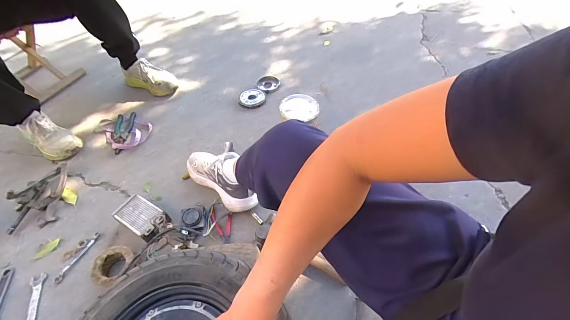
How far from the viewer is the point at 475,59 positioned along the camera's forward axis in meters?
1.221

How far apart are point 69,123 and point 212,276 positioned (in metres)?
0.968

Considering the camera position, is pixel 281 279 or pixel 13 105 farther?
pixel 13 105

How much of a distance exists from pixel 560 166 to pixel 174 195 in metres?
0.832

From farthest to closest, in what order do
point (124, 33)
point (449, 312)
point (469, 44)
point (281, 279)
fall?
1. point (469, 44)
2. point (124, 33)
3. point (449, 312)
4. point (281, 279)

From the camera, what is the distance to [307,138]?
384 millimetres

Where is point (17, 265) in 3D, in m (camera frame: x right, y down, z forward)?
(-0.690, 0.272, 0.746)

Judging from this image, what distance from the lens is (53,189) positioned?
2.861 ft

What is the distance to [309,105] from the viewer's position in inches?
35.70

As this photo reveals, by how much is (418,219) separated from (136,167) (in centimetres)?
83.6

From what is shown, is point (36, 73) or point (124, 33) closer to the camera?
point (124, 33)

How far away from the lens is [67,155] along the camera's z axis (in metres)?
0.931

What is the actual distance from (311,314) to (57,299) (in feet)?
1.955

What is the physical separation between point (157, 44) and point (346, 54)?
0.863 metres

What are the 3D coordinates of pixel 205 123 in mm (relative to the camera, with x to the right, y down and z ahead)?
(-281, -128, 1026)

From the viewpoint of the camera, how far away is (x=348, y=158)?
0.301 m

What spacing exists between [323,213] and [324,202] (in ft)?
0.041

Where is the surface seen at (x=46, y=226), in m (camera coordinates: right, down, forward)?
(-0.663, 0.185, 0.805)

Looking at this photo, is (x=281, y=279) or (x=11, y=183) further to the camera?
(x=11, y=183)

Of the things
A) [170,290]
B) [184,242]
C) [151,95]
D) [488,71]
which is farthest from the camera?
[151,95]

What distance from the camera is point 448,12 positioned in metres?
1.492

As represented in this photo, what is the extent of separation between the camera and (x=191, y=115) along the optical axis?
1068 mm

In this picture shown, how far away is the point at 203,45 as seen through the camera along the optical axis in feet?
4.397
